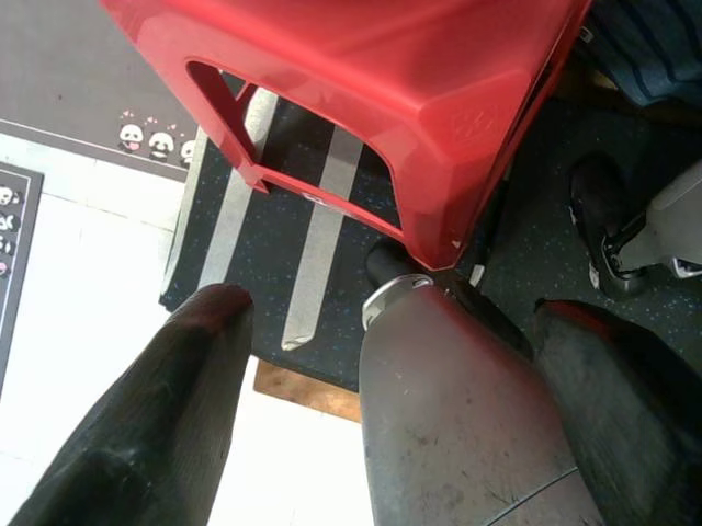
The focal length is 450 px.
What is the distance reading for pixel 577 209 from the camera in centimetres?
59.8

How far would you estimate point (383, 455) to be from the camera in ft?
0.456

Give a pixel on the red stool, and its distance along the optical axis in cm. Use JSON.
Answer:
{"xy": [384, 88], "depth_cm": 20.8}

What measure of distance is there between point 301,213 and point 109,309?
417 millimetres

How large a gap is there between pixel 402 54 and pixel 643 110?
54.9 centimetres

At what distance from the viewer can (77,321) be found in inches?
31.49

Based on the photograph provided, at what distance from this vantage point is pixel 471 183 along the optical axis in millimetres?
294

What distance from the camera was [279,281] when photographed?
0.663 metres

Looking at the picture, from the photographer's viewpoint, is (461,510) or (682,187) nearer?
(461,510)

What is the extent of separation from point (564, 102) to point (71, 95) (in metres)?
0.746

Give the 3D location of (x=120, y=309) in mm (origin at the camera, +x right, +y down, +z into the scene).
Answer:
(-417, 84, 791)

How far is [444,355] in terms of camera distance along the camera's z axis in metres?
0.165

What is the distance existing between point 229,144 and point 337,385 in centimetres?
39.3

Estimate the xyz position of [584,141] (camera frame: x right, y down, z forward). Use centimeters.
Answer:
(31.5, -16.5, 61.0)

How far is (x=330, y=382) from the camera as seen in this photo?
69.1 cm

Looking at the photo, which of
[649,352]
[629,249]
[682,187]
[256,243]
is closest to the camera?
[649,352]

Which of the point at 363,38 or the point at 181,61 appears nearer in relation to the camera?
the point at 363,38

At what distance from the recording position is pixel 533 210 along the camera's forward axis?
24.55 inches
